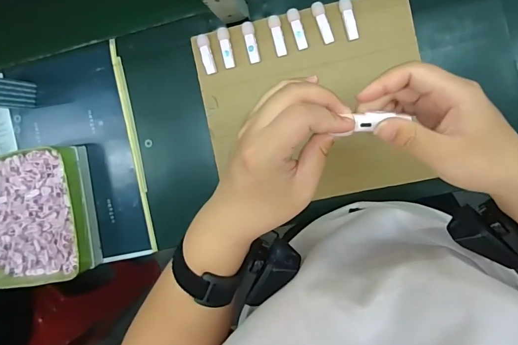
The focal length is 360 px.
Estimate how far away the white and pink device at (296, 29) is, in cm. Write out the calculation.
Edge pixels: (291, 8), (302, 49)
Actual size ≈ 6.7 cm
Apparent size = √((302 - 291)² + (49 - 8)²) = 42 px
Distance = focal length × actual size / apparent size = 360 × 6.7 / 42 = 57.4 cm
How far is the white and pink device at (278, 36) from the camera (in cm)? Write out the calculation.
Edge pixels: (272, 15), (282, 56)
Actual size ≈ 6.6 cm
Apparent size = √((282 - 272)² + (56 - 15)²) = 42 px
Distance = focal length × actual size / apparent size = 360 × 6.6 / 42 = 56.6 cm
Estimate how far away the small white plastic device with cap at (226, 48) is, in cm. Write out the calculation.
Edge pixels: (221, 27), (231, 68)
Actual size ≈ 6.8 cm
Apparent size = √((231 - 221)² + (68 - 27)²) = 42 px
Distance = focal length × actual size / apparent size = 360 × 6.8 / 42 = 58.3 cm
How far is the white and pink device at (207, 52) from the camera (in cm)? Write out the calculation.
Edge pixels: (201, 34), (211, 74)
Actual size ≈ 6.6 cm
Apparent size = √((211 - 201)² + (74 - 34)²) = 41 px
Distance = focal length × actual size / apparent size = 360 × 6.6 / 41 = 58.0 cm
